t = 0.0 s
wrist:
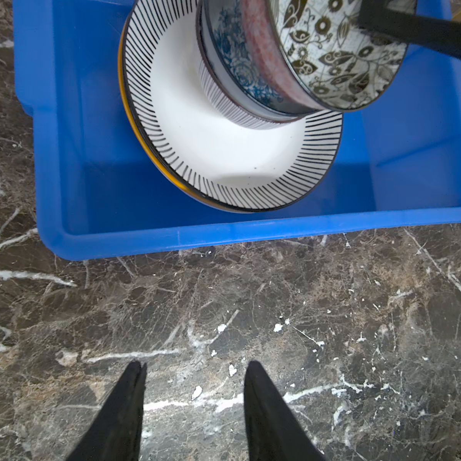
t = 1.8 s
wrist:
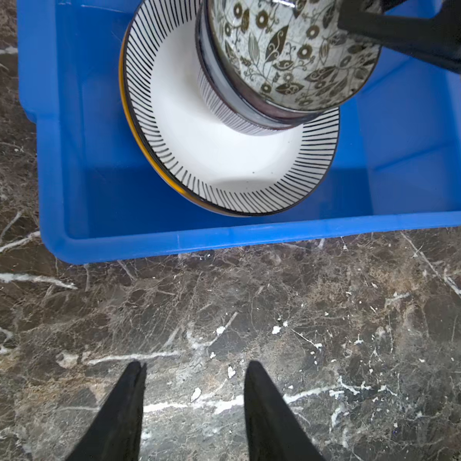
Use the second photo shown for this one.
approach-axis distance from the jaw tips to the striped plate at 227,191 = 0.156 m
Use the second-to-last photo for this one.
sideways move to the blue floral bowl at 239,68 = 0.029 m to the right
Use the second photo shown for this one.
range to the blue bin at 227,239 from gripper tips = 0.085 m
